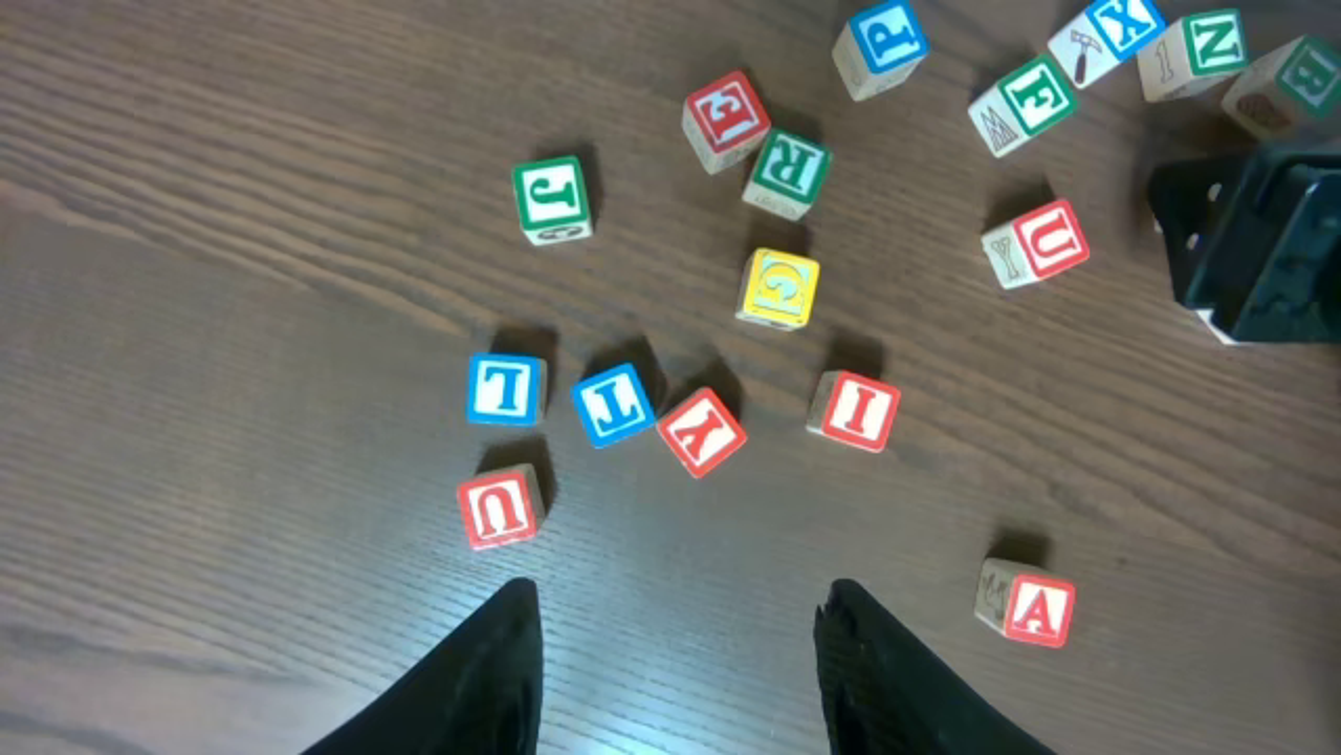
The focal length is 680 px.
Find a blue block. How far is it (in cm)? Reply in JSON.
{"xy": [612, 401], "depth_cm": 30.3}
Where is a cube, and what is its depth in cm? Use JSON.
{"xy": [853, 407], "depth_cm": 30.8}
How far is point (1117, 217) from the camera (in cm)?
34.6
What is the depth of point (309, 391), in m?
0.327
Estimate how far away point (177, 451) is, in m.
0.323
